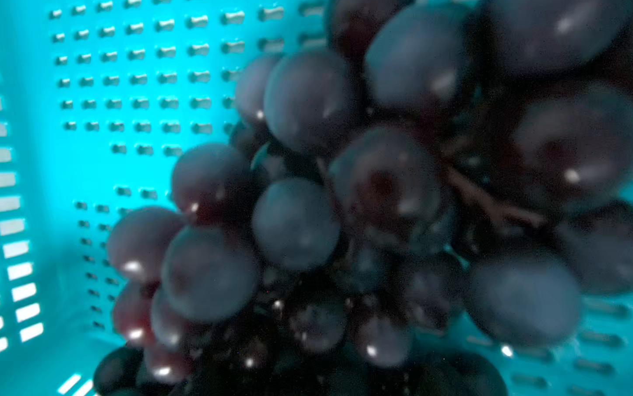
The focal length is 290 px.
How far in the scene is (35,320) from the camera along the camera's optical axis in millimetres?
149

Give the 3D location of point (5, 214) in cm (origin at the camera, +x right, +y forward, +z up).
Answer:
(-14.5, 13.4, -0.7)

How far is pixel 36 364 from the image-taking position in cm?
14.9

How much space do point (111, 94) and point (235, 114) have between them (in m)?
0.061

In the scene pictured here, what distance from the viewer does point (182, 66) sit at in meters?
0.113

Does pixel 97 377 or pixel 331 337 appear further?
pixel 97 377

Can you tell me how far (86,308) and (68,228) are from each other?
0.042 metres

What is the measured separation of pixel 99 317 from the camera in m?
0.155

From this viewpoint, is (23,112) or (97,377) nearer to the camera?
(97,377)

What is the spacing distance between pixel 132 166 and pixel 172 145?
0.077 feet

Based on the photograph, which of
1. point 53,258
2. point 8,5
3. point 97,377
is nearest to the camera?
point 97,377

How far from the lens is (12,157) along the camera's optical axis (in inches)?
5.27

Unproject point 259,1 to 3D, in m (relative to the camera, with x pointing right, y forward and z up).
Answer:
(-0.019, 0.099, 0.062)

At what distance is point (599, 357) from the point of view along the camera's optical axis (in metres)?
0.092

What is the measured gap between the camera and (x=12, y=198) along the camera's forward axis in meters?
0.135

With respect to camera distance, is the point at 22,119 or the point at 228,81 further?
the point at 22,119

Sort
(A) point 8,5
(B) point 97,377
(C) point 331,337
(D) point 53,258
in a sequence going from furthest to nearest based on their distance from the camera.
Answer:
(D) point 53,258 > (A) point 8,5 > (B) point 97,377 > (C) point 331,337

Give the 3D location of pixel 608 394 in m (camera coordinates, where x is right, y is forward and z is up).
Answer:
(0.090, 0.093, -0.056)

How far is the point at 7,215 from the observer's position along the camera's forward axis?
0.134m

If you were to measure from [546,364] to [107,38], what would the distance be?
0.197 metres

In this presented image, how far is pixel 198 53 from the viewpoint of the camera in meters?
0.112

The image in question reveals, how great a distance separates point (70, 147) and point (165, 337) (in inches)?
4.54

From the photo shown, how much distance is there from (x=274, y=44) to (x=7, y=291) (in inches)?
6.51
